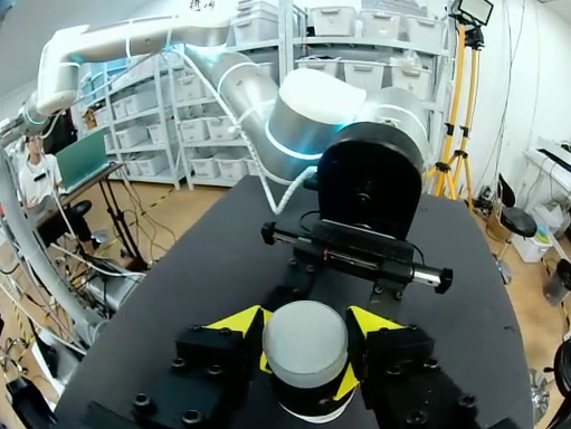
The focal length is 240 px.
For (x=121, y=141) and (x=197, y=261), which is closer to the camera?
(x=197, y=261)

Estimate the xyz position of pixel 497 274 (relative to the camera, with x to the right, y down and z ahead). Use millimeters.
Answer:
(419, 114, 313)

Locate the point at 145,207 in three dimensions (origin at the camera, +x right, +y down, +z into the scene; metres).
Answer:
(-1.441, -0.091, 2.120)

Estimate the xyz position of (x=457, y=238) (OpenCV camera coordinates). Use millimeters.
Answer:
(381, 49, 421)

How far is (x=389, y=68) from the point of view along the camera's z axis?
1.226m

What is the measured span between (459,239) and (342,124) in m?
0.385

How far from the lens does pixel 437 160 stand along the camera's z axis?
1510 millimetres

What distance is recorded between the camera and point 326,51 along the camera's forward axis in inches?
59.97

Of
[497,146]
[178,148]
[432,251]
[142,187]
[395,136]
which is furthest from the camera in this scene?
[142,187]

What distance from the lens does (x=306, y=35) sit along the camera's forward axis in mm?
1427

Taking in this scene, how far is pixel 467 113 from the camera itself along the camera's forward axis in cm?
127.8

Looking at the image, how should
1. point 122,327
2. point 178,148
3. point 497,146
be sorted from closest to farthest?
point 122,327, point 497,146, point 178,148

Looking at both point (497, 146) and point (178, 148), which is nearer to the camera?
point (497, 146)

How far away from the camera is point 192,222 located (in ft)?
5.911

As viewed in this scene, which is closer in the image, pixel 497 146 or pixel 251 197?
pixel 251 197

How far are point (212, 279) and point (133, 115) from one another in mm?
2707

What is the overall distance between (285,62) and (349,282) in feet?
5.369

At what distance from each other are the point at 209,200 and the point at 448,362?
2.115 meters

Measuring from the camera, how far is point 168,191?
7.758ft

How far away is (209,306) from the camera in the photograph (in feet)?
1.116

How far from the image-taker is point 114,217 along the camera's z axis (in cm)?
124.9

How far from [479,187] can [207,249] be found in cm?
257.1

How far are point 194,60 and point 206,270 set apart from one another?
439 millimetres
